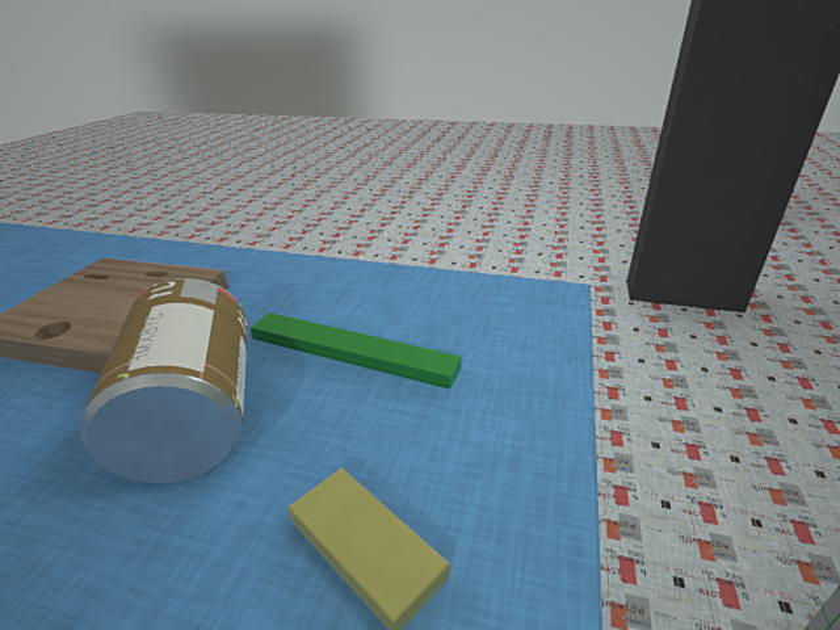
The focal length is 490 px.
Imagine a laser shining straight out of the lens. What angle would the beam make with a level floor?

Approx. 32 degrees.

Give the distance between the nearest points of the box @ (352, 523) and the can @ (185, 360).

Approx. 48 millimeters.

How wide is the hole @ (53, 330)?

Approx. 24 millimeters.

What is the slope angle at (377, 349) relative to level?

Approx. 0 degrees.

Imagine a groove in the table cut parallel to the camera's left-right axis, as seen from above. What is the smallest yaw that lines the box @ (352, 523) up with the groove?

Approx. 44 degrees.

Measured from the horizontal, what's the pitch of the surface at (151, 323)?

Approx. 7 degrees.

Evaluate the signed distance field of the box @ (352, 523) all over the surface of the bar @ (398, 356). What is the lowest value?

Approx. 93 millimeters.

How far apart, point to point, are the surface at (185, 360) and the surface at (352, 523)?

Approx. 116 millimeters.

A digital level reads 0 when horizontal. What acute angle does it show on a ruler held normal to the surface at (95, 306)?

Approx. 90 degrees.

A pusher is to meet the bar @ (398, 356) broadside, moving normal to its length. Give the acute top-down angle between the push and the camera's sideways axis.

Approx. 66 degrees.

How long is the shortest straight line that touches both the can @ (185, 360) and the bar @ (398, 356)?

Approx. 25 millimeters.

